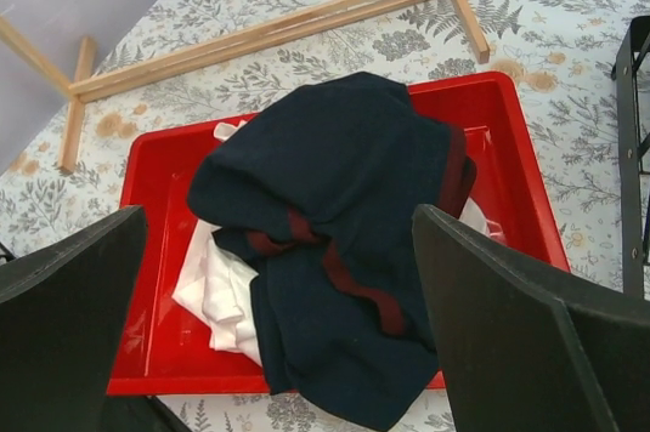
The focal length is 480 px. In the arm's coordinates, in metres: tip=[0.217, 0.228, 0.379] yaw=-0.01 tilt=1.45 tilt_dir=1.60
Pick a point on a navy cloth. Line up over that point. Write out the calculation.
Navy cloth: at (312, 192)
Going straight down, the gripper lands at: (389, 359)
Offset right in the image: about -0.048 m
Offset up in the image: about 0.138 m
Image right, in the arm's axes = (cos(yaw), sin(yaw)) = (cos(-0.01), sin(-0.01)) = (1.000, -0.010)
Image up, in the arm's axes = (-sin(yaw), cos(yaw)) = (0.010, 1.000)
Move = offset right * image right + offset up * image up = -0.048 * (1.000, -0.010) + 0.138 * (0.010, 1.000) = (-0.047, 0.138) m
Goal = tip + move = (0.217, 0.228) + (-0.047, 0.138) = (0.170, 0.366) m
Length of the move = sqrt((-0.047)^2 + 0.138^2) = 0.146 m
Already lined up (within 0.02 m)? 0.146 >= 0.02, so no
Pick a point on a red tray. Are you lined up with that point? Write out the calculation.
Red tray: at (164, 357)
Going straight down, the gripper lands at: (389, 359)
Offset right in the image: about -0.252 m
Offset up in the image: about 0.029 m
Image right, in the arm's axes = (cos(yaw), sin(yaw)) = (cos(-0.01), sin(-0.01)) = (1.000, -0.010)
Image up, in the arm's axes = (-sin(yaw), cos(yaw)) = (0.010, 1.000)
Move = offset right * image right + offset up * image up = -0.252 * (1.000, -0.010) + 0.029 * (0.010, 1.000) = (-0.252, 0.032) m
Goal = tip + move = (0.217, 0.228) + (-0.252, 0.032) = (-0.035, 0.260) m
Length of the move = sqrt((-0.252)^2 + 0.032^2) = 0.254 m
Lined up (within 0.02 m)? 0.254 >= 0.02, so no
